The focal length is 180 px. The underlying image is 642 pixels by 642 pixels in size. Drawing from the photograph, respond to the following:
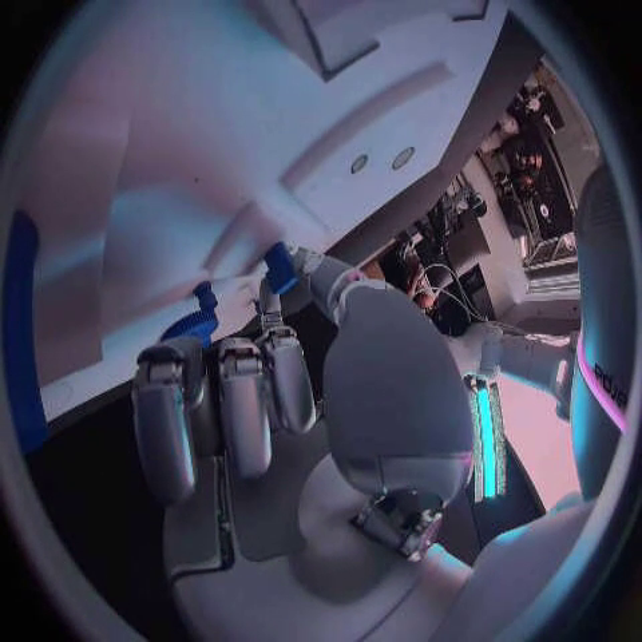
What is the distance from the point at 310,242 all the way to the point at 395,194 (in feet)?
0.378

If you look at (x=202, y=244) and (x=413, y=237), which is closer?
(x=202, y=244)

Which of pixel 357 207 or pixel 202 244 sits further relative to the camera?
pixel 357 207

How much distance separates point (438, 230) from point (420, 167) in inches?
21.60

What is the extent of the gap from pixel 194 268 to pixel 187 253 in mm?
16

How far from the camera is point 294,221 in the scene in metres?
0.121

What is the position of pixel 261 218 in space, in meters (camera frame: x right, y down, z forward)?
(-0.031, -0.047, 0.094)

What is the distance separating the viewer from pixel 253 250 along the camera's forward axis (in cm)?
11.5

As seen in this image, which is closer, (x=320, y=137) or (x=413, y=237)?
(x=320, y=137)

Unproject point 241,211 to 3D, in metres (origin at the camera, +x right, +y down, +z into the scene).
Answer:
(-0.039, -0.046, 0.084)

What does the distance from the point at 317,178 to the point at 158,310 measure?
12.6cm

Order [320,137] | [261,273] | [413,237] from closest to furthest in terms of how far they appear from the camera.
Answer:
[320,137], [261,273], [413,237]

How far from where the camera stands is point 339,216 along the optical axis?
0.497 feet

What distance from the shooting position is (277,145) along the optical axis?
62mm

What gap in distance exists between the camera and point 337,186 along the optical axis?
0.105 metres

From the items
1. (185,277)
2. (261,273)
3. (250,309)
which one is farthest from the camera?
(250,309)

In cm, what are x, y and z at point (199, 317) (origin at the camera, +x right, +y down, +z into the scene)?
(-10.4, -0.3, 14.2)

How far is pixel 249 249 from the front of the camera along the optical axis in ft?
0.361

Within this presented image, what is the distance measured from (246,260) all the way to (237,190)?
0.169ft

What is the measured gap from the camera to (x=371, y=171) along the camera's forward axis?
10.9cm

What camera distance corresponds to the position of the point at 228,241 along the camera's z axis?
0.302 ft

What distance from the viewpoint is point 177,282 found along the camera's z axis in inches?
3.65

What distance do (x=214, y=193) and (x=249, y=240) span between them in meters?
0.038
